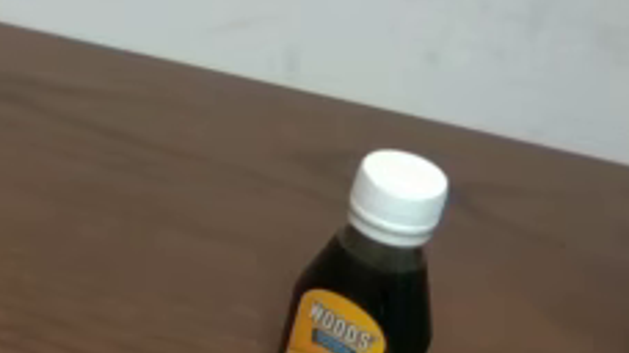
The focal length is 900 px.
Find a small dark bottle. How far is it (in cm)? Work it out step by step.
Pixel: (357, 337)
Edges: (298, 282), (429, 315)
Size in pixels = sqrt((429 - 298)**2 + (315 - 282)**2) = 135 px
Physical size ~ 4.7 cm
Depth = focal length * physical size / size in pixels = 900 * 4.7 / 135 = 31.3 cm
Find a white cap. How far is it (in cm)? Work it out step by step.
Pixel: (393, 202)
Edges: (353, 184), (439, 213)
Size in pixels = sqrt((439 - 353)**2 + (213 - 184)**2) = 91 px
Physical size ~ 3.0 cm
Depth = focal length * physical size / size in pixels = 900 * 3.0 / 91 = 29.7 cm
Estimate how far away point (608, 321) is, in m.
0.44
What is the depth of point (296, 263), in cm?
44.4
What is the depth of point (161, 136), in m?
0.54
